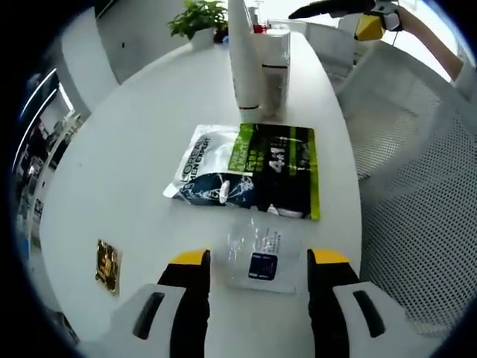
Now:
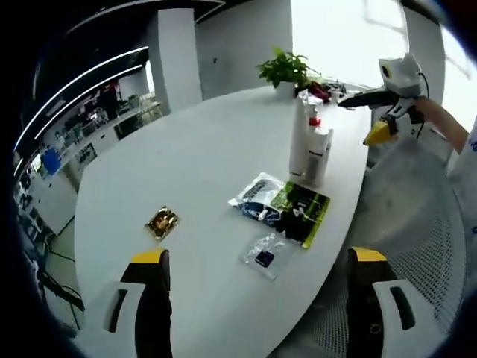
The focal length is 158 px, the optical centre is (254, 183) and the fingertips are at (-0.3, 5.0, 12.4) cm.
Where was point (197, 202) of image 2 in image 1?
[127, 214]
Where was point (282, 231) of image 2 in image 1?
[269, 207]
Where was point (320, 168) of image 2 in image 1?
[285, 90]
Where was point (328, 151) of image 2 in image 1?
[289, 64]
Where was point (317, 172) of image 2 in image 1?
[283, 96]
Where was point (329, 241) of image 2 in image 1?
[340, 192]
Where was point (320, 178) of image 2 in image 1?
[286, 106]
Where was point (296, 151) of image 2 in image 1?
[243, 71]
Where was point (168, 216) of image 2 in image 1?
[108, 253]
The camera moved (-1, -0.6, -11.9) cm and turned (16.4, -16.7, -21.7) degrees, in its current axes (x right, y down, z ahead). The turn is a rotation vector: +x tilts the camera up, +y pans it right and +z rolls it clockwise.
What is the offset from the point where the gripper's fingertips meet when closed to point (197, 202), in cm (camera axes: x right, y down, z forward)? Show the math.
In image 1: (127, 214)
Lens distortion: too large to triangulate
Depth ≈ 30.1 cm
Right of the camera ≈ -11.5 cm
Down from the camera ≈ 3.7 cm
Offset = (right, down, depth) - fingertips = (-11.5, 3.7, 30.1) - (-0.3, 5.0, 12.4) = (-11.2, -1.3, 17.7) cm
Would the fingertips close on that exact spot? no
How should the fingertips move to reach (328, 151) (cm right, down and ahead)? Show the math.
In image 1: (289, 64)
Lens distortion: too large to triangulate
Depth ≈ 28.0 cm
Right of the camera ≈ 14.4 cm
Down from the camera ≈ -6.4 cm
Offset = (right, down, depth) - fingertips = (14.4, -6.4, 28.0) - (-0.3, 5.0, 12.4) = (14.7, -11.4, 15.6) cm
Would the fingertips close on that exact spot? no
